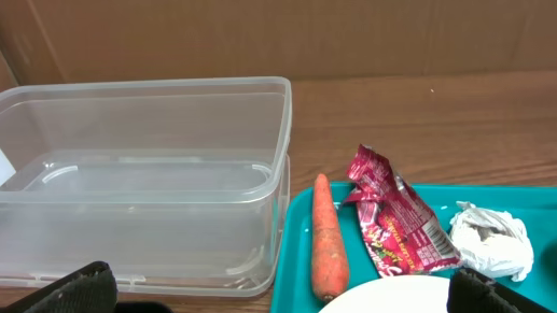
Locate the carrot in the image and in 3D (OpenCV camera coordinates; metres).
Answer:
(328, 251), at (0.038, 0.072, 0.264)

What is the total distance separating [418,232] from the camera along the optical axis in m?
0.273

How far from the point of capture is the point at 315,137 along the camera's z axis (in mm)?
457

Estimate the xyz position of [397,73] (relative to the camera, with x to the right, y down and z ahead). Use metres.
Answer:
(0.205, -0.143, 0.601)

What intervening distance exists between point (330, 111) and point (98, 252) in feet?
1.154

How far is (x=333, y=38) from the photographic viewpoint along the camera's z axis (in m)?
0.574

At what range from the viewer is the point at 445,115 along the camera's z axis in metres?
0.479

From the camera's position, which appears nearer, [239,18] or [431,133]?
[431,133]

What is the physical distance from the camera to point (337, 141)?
1.464ft

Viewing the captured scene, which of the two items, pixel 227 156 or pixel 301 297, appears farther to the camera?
pixel 227 156

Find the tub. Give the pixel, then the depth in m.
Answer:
(122,179), 0.409 m

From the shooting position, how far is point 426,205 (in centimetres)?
27.5

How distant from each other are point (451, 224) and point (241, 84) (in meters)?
0.235

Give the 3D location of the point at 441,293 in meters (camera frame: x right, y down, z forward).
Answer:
(0.113, 0.095, 0.239)

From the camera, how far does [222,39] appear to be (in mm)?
589

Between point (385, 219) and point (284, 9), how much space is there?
39.5 centimetres

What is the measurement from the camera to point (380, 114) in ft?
1.617

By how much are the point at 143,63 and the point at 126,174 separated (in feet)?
0.949
